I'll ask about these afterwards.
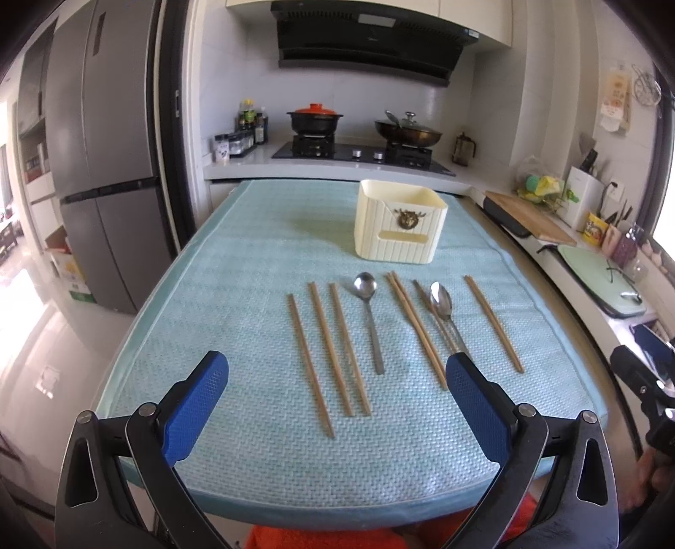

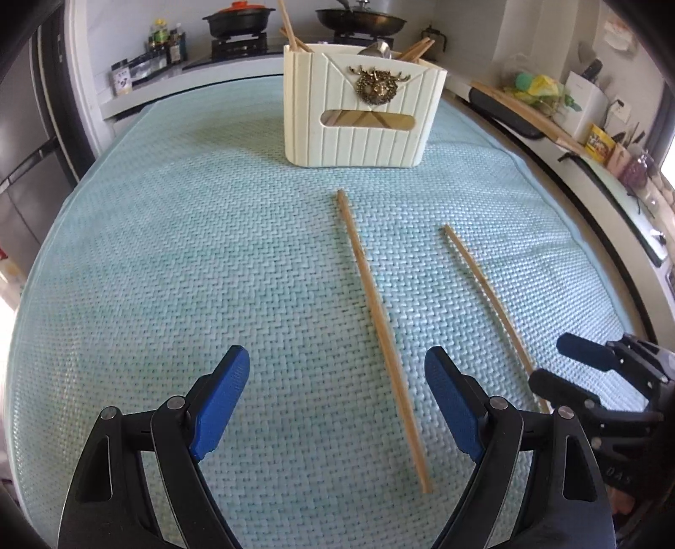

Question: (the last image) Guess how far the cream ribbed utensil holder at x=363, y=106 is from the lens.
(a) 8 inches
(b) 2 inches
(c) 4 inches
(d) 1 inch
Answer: (a) 8 inches

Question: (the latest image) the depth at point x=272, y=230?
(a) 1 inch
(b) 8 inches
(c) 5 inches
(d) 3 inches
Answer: (b) 8 inches

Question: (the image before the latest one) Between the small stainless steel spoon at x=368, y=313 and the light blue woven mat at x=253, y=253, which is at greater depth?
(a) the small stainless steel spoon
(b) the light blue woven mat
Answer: (b) the light blue woven mat

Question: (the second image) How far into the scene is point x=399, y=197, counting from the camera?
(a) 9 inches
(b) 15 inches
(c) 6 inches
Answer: (a) 9 inches

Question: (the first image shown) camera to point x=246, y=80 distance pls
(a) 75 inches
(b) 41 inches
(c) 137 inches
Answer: (b) 41 inches

